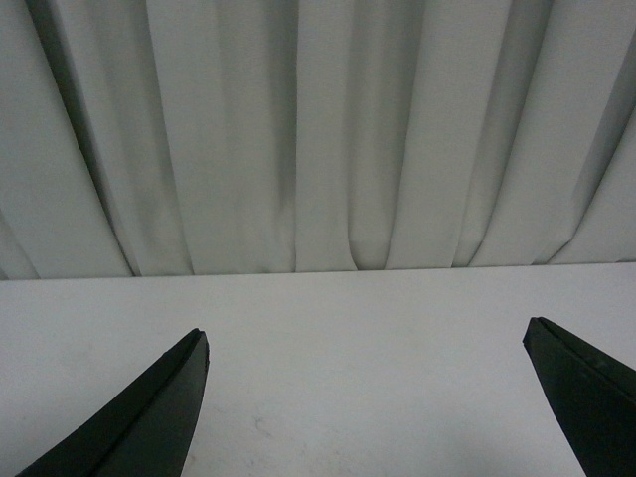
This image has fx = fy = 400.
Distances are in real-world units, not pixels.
distance from pixel 56,215 to pixel 254,222 is roughly 25 centimeters
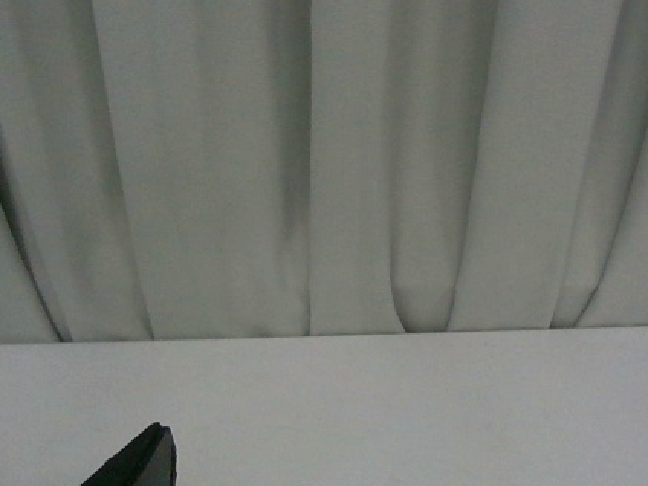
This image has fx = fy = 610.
distance from pixel 405,8 to the curtain @ 344,118 is roughly 8 centimeters
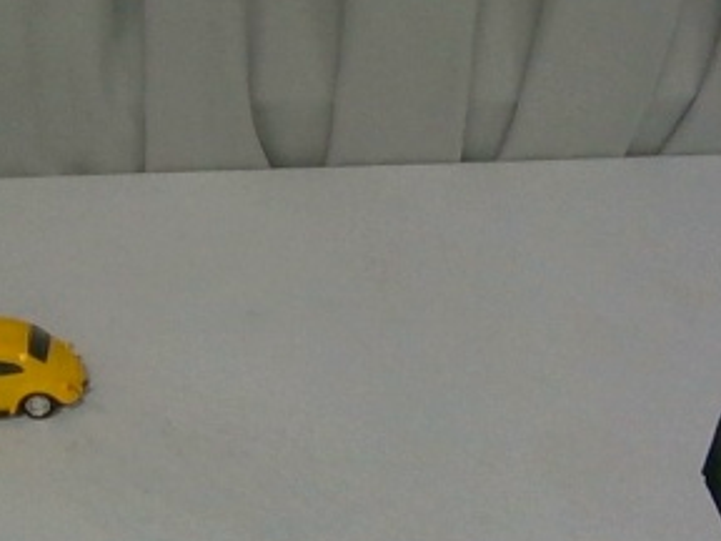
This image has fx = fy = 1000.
distance from pixel 8,141 to pixel 549,444 is roughly 38 centimeters
